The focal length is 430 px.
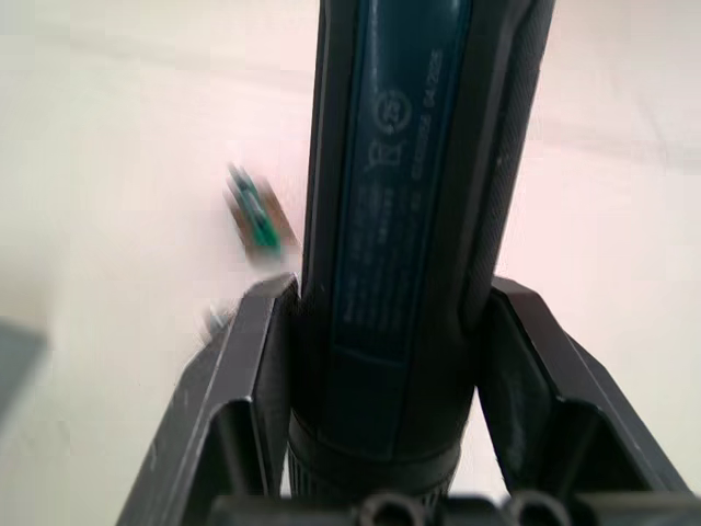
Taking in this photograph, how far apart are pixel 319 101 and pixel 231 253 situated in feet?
0.553

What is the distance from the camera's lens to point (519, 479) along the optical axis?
0.221 feet

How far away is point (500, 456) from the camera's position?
0.075 meters

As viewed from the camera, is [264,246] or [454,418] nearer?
[454,418]

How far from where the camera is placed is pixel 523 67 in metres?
0.061

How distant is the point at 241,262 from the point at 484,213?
0.571 feet

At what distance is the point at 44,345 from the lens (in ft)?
0.713

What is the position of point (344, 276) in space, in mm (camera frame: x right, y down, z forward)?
(-1, 2, 69)

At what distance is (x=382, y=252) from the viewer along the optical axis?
0.214ft

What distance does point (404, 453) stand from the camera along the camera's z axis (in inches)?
3.12

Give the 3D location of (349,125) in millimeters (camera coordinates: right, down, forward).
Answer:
(0, -20, 63)

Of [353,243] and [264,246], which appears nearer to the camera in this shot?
[353,243]

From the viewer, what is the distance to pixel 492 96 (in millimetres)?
60

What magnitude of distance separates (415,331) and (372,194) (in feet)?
0.076

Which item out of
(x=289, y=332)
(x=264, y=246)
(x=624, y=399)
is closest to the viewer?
(x=624, y=399)

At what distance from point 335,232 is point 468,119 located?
1.01 inches

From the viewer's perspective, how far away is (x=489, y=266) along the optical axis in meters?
0.071

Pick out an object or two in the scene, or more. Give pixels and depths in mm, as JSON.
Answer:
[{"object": "black barrel", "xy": [405, 219], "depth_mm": 63}]
